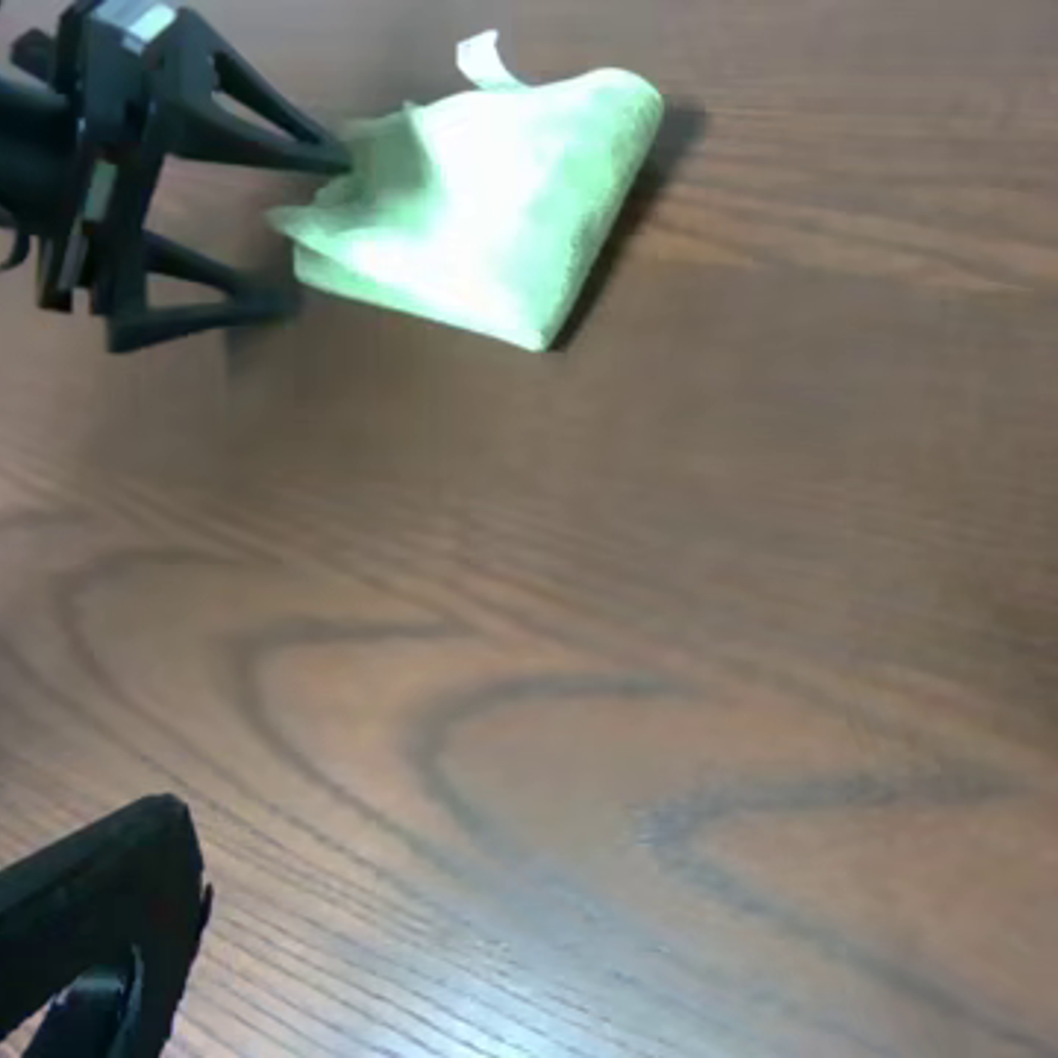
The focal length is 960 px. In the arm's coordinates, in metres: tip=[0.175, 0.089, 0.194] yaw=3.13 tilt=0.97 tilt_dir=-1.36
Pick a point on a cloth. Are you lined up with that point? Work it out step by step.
Cloth: at (454, 236)
Where the gripper would land if lowered vertically: (870, 988)
Error right in the picture ≈ -0.135 m
Error up in the picture ≈ 0.277 m
Picture right, in the arm's axes = (cos(yaw), sin(yaw)) = (cos(3.13), sin(3.13)) = (-1.000, 0.012)
Picture up, in the arm's axes = (-sin(yaw), cos(yaw)) = (-0.012, -1.000)
Move = error right × picture right + error up × picture up = -0.135 × (-1.000, 0.012) + 0.277 × (-0.012, -1.000) = (0.132, -0.279) m
Goal = tip + move = (0.175, 0.089) + (0.132, -0.279) = (0.307, -0.190) m
Length of the move = √(0.132² + (-0.279)²) = 0.309 m
Lined up (within 0.02 m)? 0.309 ≥ 0.02, so no
